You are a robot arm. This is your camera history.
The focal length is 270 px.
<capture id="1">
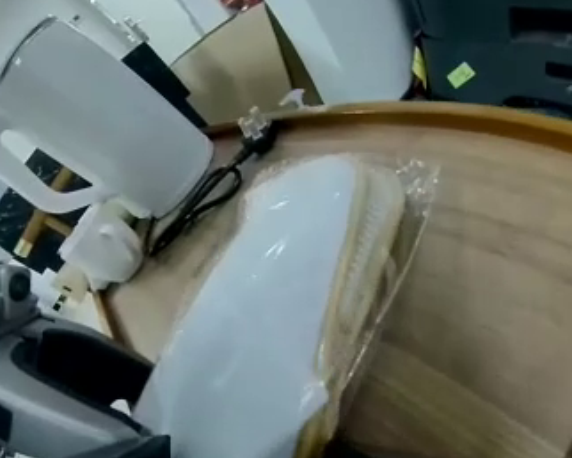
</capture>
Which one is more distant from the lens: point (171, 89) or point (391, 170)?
point (171, 89)

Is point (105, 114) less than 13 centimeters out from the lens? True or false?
false

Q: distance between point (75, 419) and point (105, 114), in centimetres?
about 30.5 centimeters

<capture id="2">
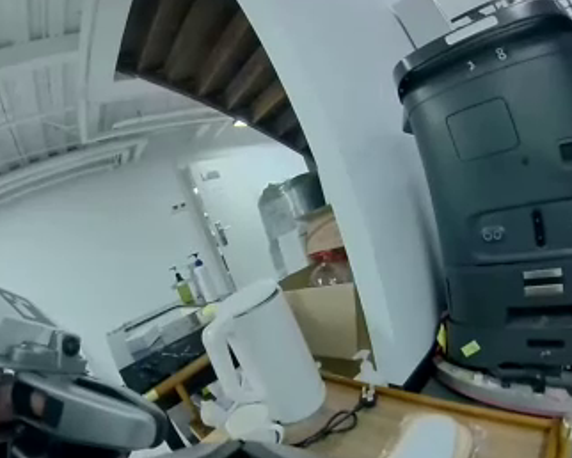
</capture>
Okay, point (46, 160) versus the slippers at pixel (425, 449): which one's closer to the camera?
the slippers at pixel (425, 449)

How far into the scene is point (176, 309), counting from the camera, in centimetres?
about 120.8 centimeters

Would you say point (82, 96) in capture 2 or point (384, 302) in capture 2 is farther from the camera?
point (82, 96) in capture 2

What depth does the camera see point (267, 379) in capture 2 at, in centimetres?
about 42.9 centimeters

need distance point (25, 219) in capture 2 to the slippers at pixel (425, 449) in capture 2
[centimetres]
about 355.6 centimeters

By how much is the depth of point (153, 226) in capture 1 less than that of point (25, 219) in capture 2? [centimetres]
184.0 centimeters

